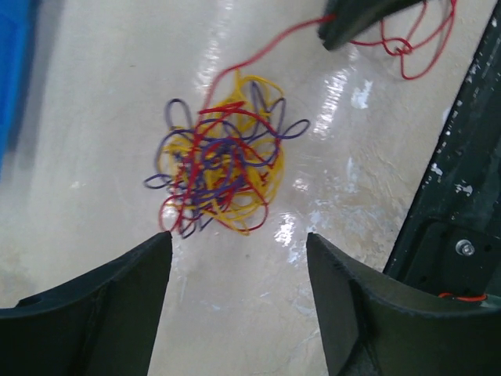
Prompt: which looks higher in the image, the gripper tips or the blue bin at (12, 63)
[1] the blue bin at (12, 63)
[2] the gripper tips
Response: 1

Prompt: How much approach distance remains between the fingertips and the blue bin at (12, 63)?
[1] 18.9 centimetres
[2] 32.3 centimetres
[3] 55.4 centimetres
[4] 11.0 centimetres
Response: 4

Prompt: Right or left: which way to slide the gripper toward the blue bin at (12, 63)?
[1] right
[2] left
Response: 2

